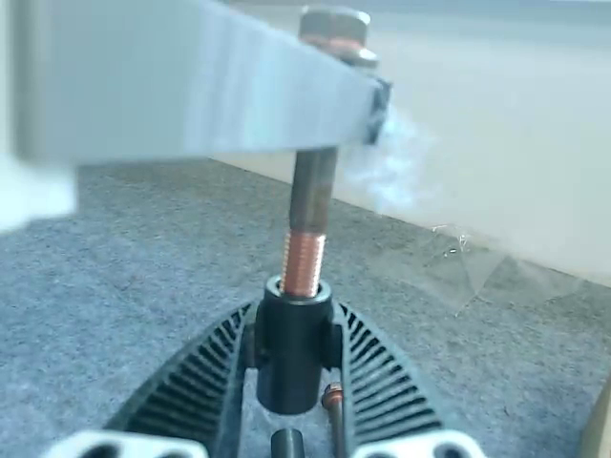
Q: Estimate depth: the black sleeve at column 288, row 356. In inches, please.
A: Its depth is about 4.7 inches.
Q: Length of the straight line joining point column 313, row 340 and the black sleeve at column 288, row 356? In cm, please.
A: 0.8 centimeters or so.
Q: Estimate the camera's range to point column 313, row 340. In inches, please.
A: I'd estimate 4.7 inches.
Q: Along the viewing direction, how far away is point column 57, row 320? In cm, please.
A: About 33.4 centimeters.
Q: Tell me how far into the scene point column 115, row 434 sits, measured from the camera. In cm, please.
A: Somewhere near 7.2 centimeters.
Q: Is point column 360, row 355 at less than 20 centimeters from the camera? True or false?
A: true
